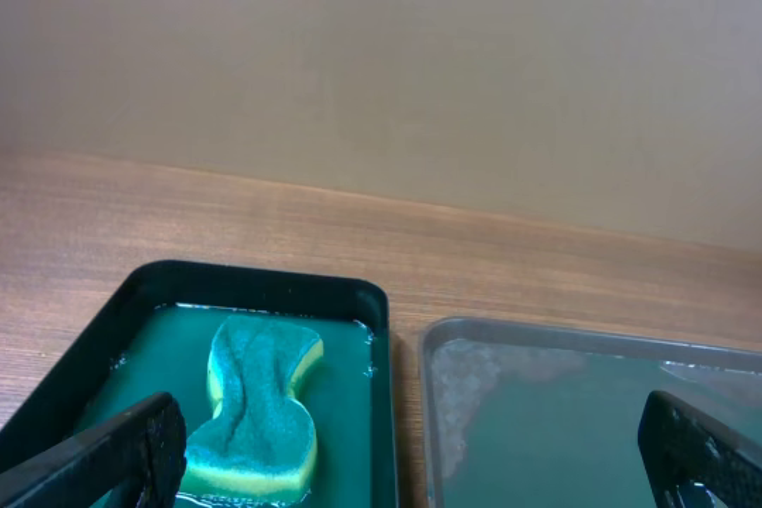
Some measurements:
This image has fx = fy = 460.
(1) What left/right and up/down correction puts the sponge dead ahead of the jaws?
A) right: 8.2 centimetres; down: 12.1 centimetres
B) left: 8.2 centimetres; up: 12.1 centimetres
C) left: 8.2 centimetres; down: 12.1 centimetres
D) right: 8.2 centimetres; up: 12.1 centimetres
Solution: C)
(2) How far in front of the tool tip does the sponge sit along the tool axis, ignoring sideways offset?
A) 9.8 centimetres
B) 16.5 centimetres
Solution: A)
